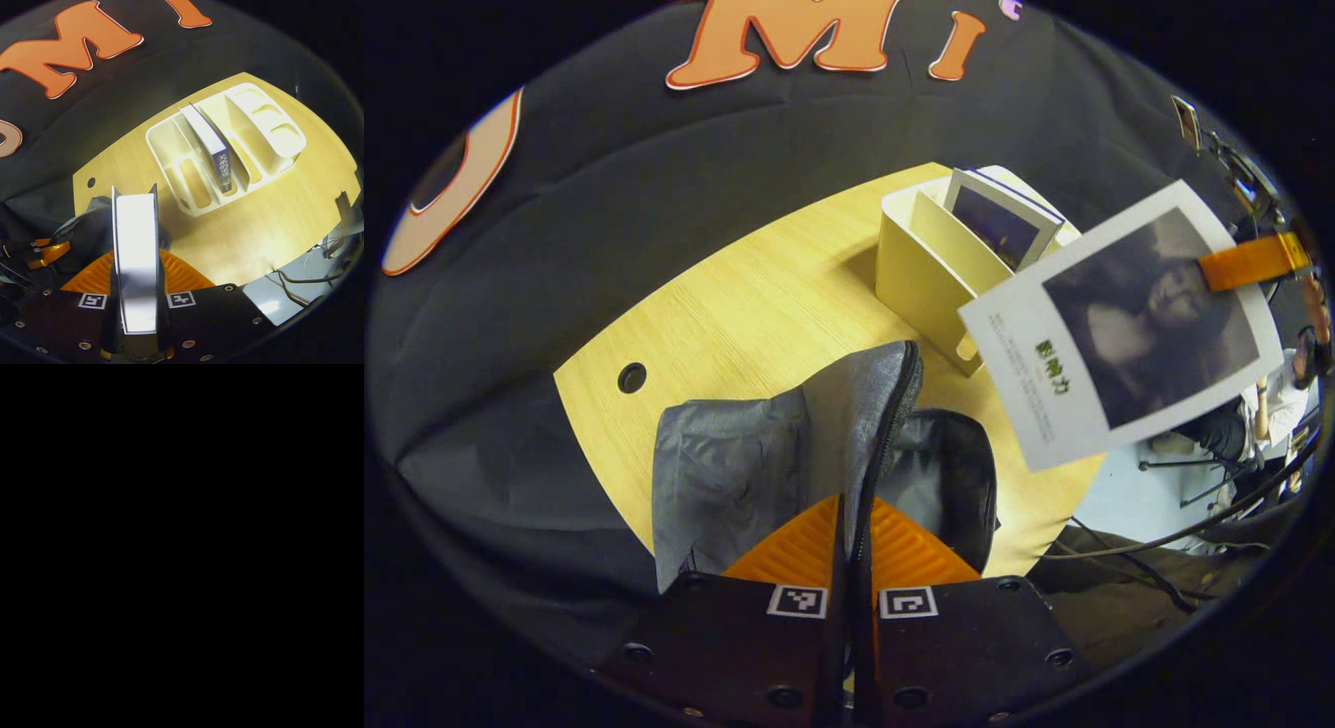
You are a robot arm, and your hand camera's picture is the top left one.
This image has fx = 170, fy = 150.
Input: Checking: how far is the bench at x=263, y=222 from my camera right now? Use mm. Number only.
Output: 387
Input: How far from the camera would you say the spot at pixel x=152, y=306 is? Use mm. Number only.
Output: 95
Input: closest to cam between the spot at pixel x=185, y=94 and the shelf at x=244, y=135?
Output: shelf at x=244, y=135
